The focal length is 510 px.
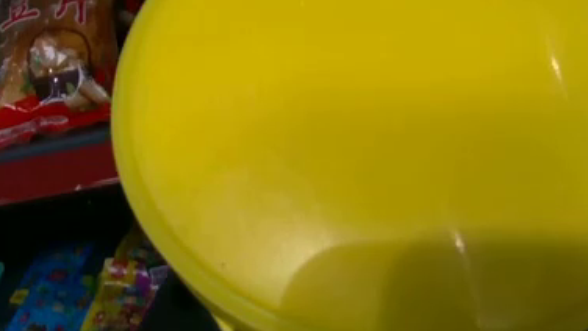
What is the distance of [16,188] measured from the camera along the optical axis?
494 millimetres

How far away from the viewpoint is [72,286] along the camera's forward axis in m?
0.871

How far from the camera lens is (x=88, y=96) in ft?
1.589

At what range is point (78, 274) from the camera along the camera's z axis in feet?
2.921

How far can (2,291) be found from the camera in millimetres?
926

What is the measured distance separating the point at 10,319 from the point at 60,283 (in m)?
0.100

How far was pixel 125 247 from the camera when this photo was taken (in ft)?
2.976

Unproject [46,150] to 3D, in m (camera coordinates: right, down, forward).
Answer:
(-0.225, -0.013, 0.480)

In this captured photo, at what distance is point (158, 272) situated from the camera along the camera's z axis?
0.842 metres

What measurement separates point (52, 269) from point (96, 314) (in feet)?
0.499

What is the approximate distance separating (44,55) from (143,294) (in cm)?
45.2

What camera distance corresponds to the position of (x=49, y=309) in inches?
32.86

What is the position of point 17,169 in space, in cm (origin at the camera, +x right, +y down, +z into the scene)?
(-25.5, 0.4, 48.8)

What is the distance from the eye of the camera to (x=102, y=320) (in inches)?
31.74

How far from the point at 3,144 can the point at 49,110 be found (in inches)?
2.45

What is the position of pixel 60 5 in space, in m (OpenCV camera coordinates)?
(-0.227, -0.156, 0.512)
